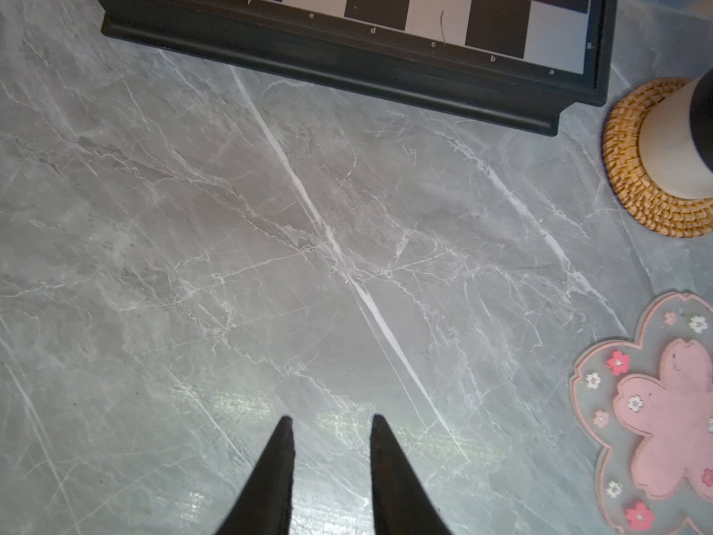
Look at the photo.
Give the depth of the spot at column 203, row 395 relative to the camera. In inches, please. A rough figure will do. That's 7 in.
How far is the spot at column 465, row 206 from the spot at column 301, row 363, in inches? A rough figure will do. My estimate is 6 in.
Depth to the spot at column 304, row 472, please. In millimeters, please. I'd estimate 189 mm.
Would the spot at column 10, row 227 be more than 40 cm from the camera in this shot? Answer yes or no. no
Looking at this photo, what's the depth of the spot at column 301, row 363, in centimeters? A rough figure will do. Estimated at 19 cm.
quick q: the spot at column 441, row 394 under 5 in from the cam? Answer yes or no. no
